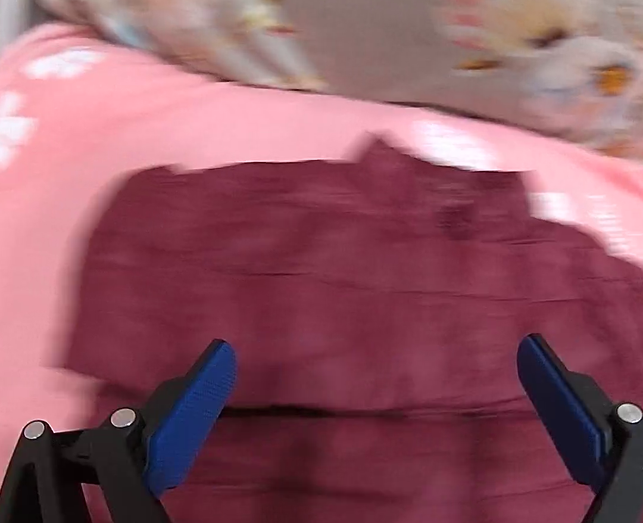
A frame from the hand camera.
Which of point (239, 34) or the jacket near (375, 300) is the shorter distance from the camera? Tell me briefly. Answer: The jacket near (375, 300), it seems.
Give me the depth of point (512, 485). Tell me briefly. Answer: 7.0 inches, roughly.
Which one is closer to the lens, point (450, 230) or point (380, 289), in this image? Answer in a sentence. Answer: That would be point (380, 289).
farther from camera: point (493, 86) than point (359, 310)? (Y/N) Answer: Y
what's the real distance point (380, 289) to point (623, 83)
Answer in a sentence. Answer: That's roughly 17.8 inches.
